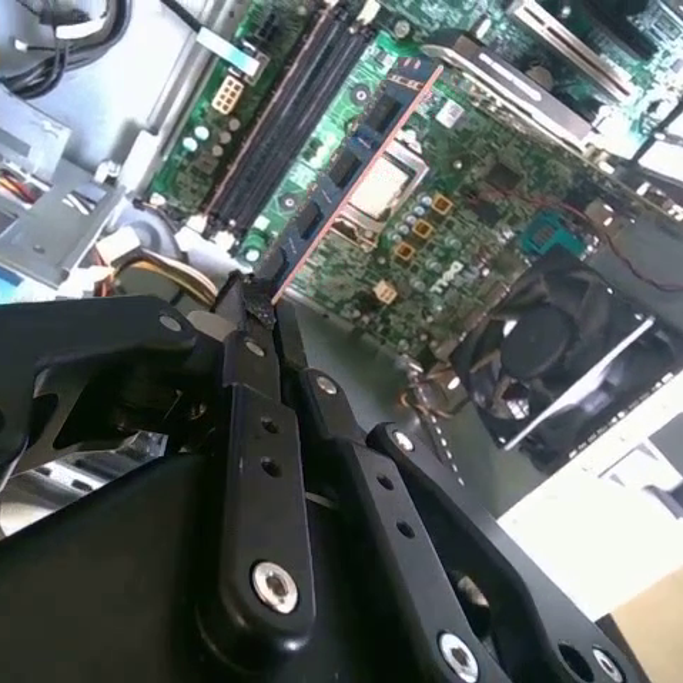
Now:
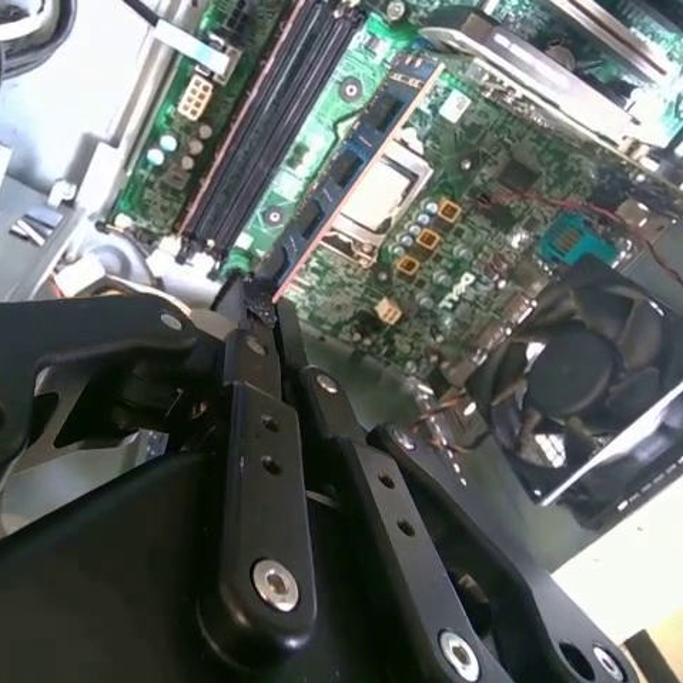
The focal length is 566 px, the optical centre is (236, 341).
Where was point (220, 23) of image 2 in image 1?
[252, 32]
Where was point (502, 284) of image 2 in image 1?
[486, 272]
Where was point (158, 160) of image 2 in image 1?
[192, 147]
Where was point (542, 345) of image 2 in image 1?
[515, 322]
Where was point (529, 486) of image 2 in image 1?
[496, 436]
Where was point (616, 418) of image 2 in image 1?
[571, 378]
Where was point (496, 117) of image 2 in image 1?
[485, 125]
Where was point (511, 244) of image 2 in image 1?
[495, 237]
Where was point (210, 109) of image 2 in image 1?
[239, 105]
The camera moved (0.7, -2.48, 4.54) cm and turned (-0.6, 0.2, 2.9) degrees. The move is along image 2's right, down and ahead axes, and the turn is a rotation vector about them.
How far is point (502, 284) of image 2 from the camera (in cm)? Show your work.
Match in image 1: (486, 272)
Lens distortion: small
Without the rotation = (486, 272) rotated by (0.6, -0.2, -2.9) degrees = (480, 254)
Parallax in y = 254 − 284 = -30 px
Pixels from centre = 254 − 341 = -87 px
Depth = (focal length × move down − pixels from centre × move ahead) ÷ parallax = (566 × (-2.48) − (-87) × 4.54) ÷ (-30) = (-1403.68 − (-394.98)) ÷ (-30) = -1008.7 ÷ (-30) = 33.6 cm
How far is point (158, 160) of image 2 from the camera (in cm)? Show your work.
Match in image 1: (192, 147)
Lens distortion: small
Without the rotation = (192, 147) rotated by (0.6, -0.2, -2.9) degrees = (180, 143)
Parallax in x = 180 − 158 = 22 px
Pixels from centre = 180 − 236 = -56 px
Depth = (focal length × move right − pixels from centre × move ahead) ÷ parallax = (566 × 0.7 − (-56) × 4.54) ÷ 22 = (396.2 − (-254.24)) ÷ 22 = 650.44 ÷ 22 = 29.6 cm
